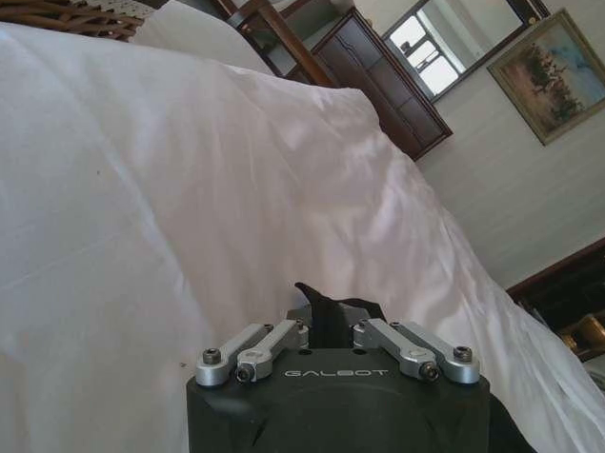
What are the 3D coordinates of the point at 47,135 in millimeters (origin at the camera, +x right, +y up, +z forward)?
(-87, 31, 128)

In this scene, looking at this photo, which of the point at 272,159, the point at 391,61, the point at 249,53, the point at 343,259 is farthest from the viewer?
the point at 391,61

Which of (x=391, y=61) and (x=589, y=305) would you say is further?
(x=589, y=305)

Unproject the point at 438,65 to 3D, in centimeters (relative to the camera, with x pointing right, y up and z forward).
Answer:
(108.4, 128.5, 297.6)

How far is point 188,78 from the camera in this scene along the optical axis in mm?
234

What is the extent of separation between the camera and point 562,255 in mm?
3228

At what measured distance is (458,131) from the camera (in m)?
3.124

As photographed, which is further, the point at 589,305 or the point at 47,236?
the point at 589,305

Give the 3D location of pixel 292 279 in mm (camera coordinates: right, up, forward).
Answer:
(-6, -34, 239)

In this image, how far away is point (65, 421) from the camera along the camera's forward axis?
99 mm

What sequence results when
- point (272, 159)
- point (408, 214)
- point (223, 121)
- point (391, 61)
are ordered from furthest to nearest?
point (391, 61) > point (408, 214) > point (272, 159) > point (223, 121)

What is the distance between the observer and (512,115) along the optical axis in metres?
2.992

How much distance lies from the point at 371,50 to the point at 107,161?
2.855 metres

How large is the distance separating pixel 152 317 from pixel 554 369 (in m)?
1.333

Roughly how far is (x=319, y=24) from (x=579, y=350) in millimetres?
2764

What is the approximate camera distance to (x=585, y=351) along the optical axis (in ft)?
7.064

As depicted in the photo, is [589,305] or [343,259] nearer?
[343,259]

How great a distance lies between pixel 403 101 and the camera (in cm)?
271.4

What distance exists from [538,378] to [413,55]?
2.776m

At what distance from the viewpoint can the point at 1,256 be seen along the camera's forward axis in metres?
0.101

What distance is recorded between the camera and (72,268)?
11.7cm

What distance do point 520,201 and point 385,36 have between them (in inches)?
69.98

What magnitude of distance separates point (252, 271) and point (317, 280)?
0.254ft
